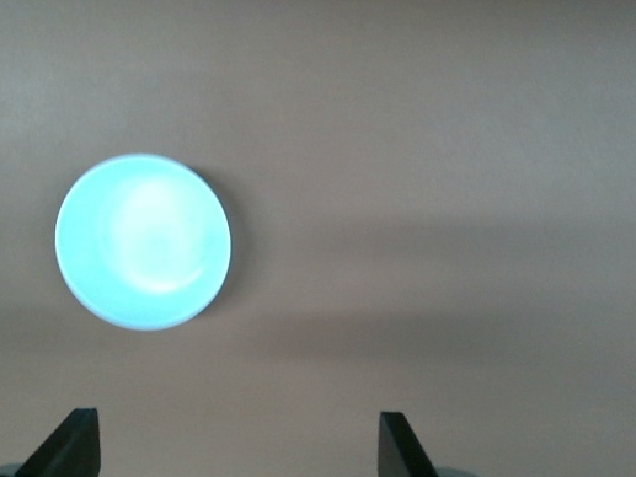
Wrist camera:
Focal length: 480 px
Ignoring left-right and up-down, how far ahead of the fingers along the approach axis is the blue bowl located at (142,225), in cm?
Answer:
Close to 20.4 centimeters.
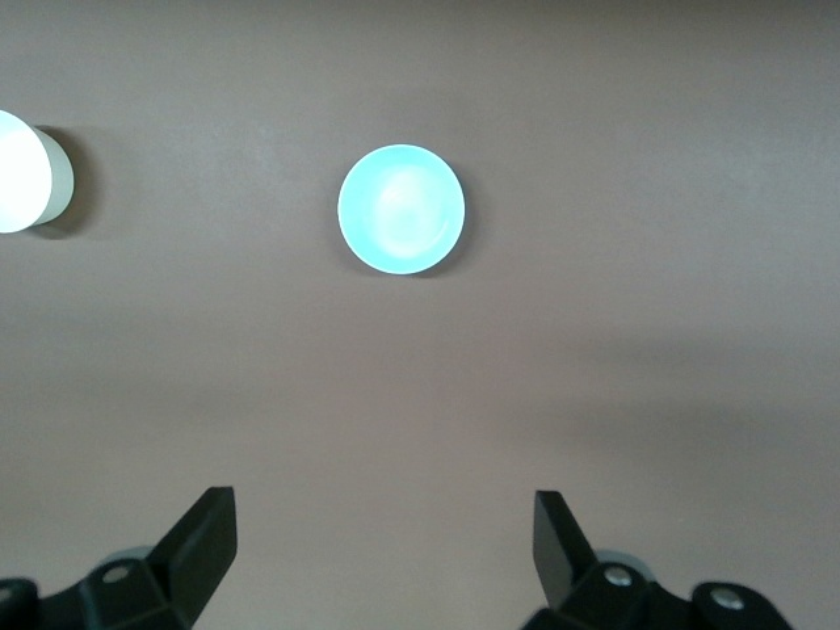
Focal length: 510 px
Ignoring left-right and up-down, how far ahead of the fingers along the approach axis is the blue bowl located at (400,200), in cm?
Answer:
Close to 36.7 centimeters.
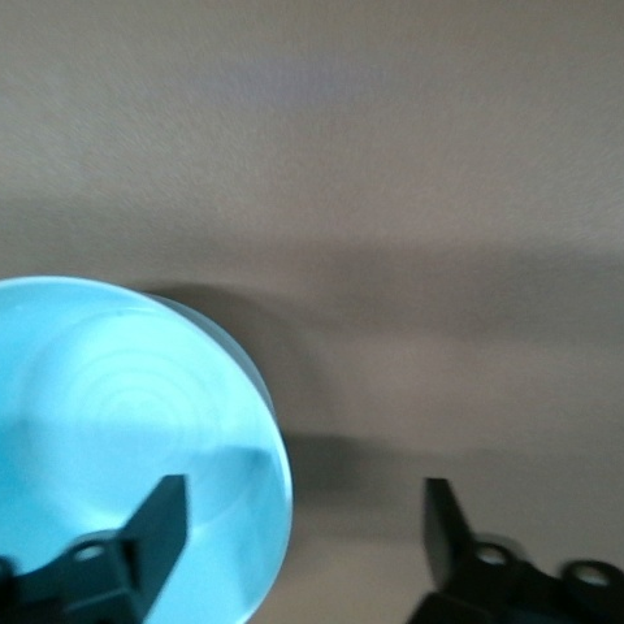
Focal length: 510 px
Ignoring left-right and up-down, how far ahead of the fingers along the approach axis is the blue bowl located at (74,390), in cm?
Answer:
Close to 1.0 centimeters.
